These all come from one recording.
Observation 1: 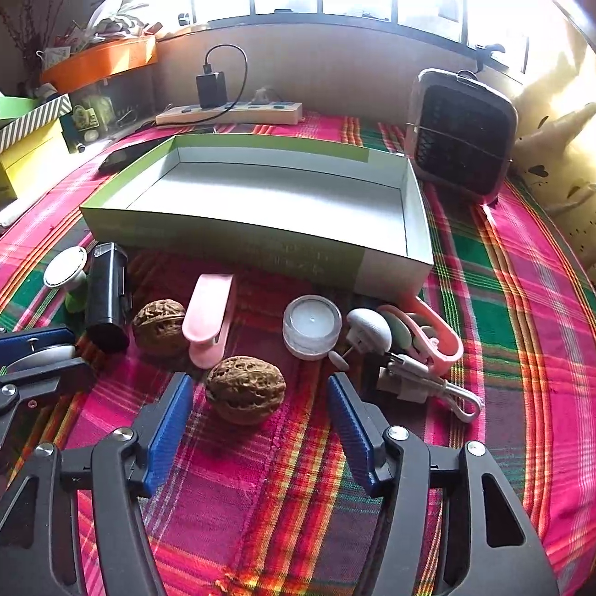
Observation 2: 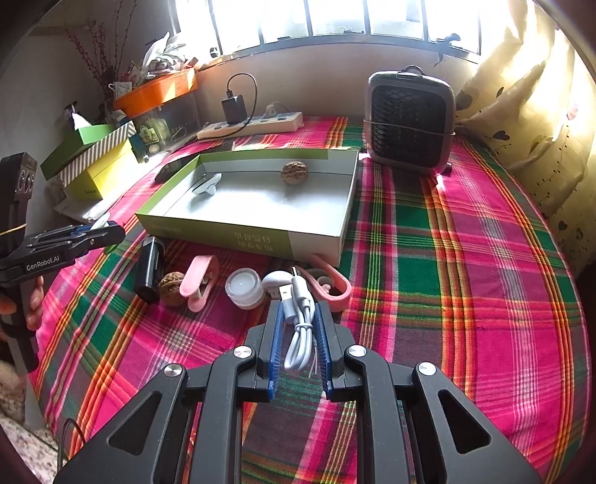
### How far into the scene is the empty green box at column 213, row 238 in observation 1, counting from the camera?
Approximately 165 mm.

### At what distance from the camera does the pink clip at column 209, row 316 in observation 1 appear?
Approximately 126 mm.

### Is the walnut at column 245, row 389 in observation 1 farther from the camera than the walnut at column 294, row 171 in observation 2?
No.

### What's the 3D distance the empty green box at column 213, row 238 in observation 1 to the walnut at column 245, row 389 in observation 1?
Approximately 98 mm.

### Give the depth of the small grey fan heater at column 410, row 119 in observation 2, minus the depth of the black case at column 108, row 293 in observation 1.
84 mm.

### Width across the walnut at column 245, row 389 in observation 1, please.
Approximately 31 mm.

